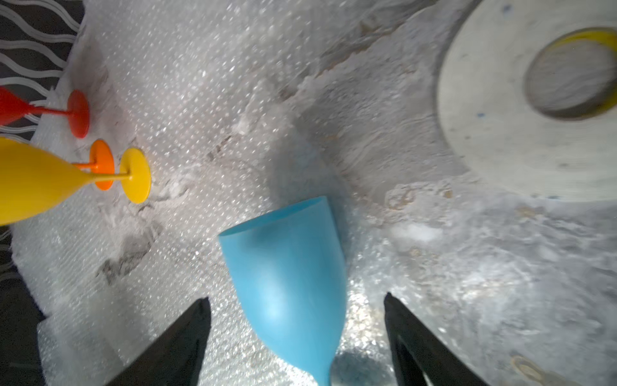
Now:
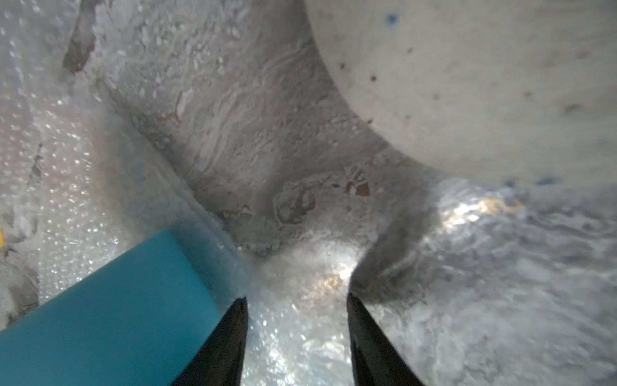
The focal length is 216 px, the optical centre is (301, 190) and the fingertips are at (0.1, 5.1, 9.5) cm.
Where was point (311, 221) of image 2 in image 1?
[409, 209]
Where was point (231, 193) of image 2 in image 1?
[357, 186]
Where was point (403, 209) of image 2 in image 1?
[471, 208]
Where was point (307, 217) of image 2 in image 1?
[407, 206]
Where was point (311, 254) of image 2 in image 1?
[404, 231]
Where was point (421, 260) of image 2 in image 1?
[479, 241]
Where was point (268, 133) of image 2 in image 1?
[394, 155]
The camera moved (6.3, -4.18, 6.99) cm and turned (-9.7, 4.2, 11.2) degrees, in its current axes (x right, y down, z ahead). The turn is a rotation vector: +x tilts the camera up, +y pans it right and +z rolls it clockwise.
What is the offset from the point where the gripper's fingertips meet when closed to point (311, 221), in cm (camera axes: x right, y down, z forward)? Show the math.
Same point in image 1: (409, 209)
Lens distortion: small
Without the rotation = (409, 209) rotated by (9.7, -4.2, -11.2) degrees = (389, 153)
Parallax in x = 389 - 311 = 78 px
Pixels from centre = 389 - 301 = 88 px
Depth = (focal length · move right - pixels from centre · move ahead) / parallax = (216 · 6.3 - 88 · 6.99) / 78 = (1360.8 - 615.12) / 78 = 745.68 / 78 = 9.6 cm
Right of the camera = (x - centre x) · depth / focal length = (311 - 301) · 9.6 / 216 = 0.4 cm
Down from the camera = (y - centre y) · depth / focal length = (221 - 190) · 9.6 / 216 = 1.4 cm
Offset = (right, down, depth) - fingertips = (0.4, 1.4, 9.6) - (0.1, 5.1, 9.5) = (0.3, -3.7, 0.1) cm
Is that point where the fingertips would close? no
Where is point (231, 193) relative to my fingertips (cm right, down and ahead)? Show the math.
Same point in image 1: (357, 186)
Lens distortion: small
Without the rotation = (357, 186) rotated by (9.7, -4.2, -11.2) degrees = (336, 140)
Parallax in x = 336 - 231 = 105 px
Pixels from centre = 336 - 301 = 35 px
Depth = (focal length · move right - pixels from centre · move ahead) / parallax = (216 · 6.3 - 35 · 6.99) / 105 = (1360.8 - 244.65) / 105 = 1116.15 / 105 = 10.6 cm
Right of the camera = (x - centre x) · depth / focal length = (231 - 301) · 10.6 / 216 = -3.4 cm
Down from the camera = (y - centre y) · depth / focal length = (193 - 190) · 10.6 / 216 = 0.1 cm
Offset = (right, down, depth) - fingertips = (-3.4, 0.1, 10.6) - (0.1, 5.1, 9.5) = (-3.5, -5.0, 1.1) cm
Is that point where the fingertips would close? no
